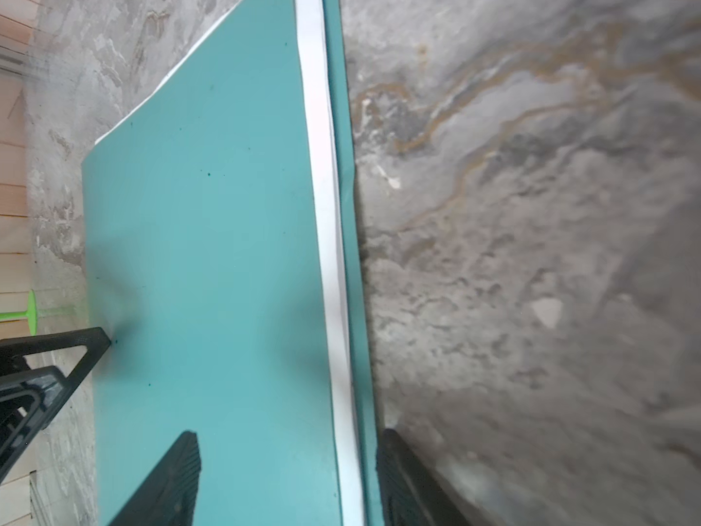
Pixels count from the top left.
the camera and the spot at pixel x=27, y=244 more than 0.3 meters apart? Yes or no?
yes
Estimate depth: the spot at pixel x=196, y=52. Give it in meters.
0.149 meters
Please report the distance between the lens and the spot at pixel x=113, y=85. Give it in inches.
8.7 inches
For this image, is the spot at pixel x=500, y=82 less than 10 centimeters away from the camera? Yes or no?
yes
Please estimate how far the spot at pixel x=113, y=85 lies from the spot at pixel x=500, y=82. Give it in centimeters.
27.0 centimeters
